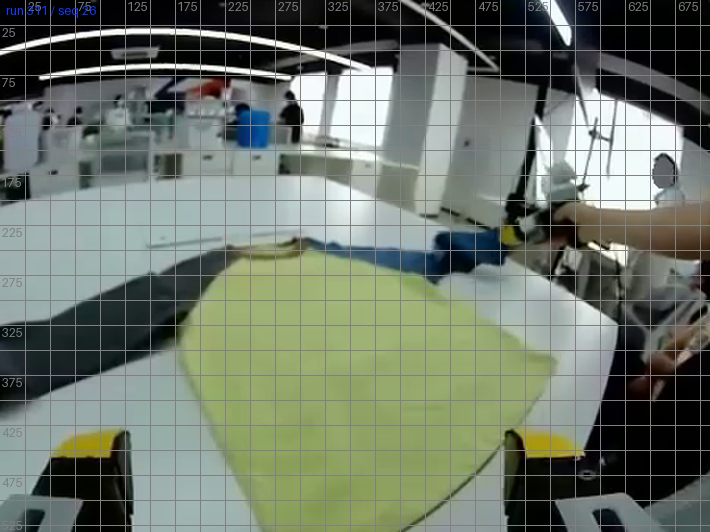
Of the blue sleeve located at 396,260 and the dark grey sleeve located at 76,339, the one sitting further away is the blue sleeve.
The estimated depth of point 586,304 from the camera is 0.59 m.
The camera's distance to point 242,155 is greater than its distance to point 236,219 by 1.66 m.
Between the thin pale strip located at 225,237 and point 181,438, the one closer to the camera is point 181,438.
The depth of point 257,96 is 5.97 m.
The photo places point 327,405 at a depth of 0.24 m.
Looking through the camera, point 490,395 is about 0.28 m away.
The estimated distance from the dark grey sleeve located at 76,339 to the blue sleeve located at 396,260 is 0.48 m.
